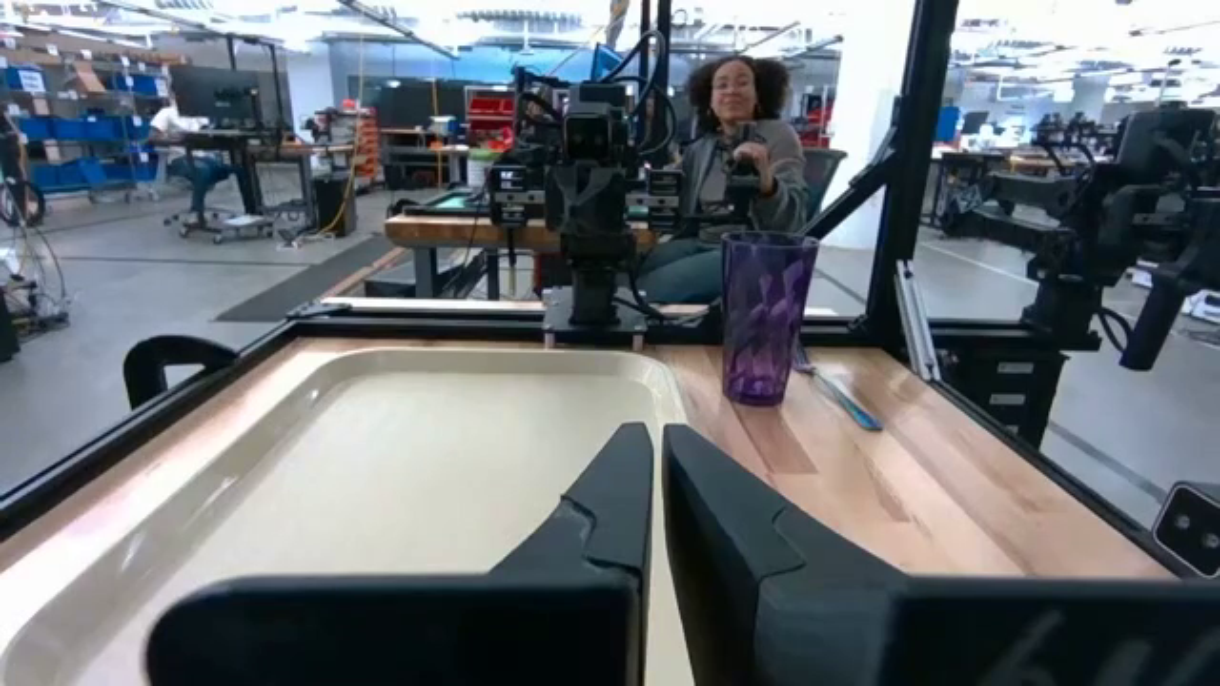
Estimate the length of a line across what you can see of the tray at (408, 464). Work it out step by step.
Physical size ≈ 44.8 cm
Edge pixels: (86, 569), (671, 378)
Size in the image = √((671 − 86)² + (569 − 378)²) = 615 px
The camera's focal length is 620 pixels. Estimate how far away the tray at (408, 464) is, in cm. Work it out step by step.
Depth = focal length × physical size / size in the image = 620 × 44.8 / 615 = 45.2 cm
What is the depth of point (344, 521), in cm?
40.4
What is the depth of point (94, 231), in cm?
498.0
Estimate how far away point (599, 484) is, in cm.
8.0
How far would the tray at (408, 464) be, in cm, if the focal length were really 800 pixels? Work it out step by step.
Depth = focal length × physical size / size in the image = 800 × 44.8 / 615 = 58.3 cm
